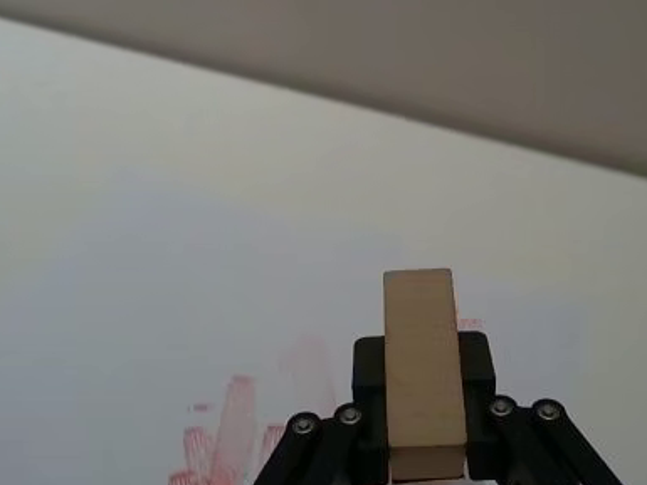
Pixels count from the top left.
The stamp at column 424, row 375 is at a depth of 16cm.
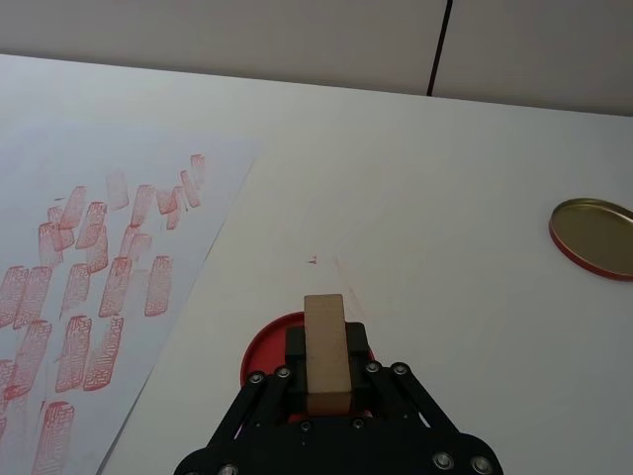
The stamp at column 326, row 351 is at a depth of 16cm.
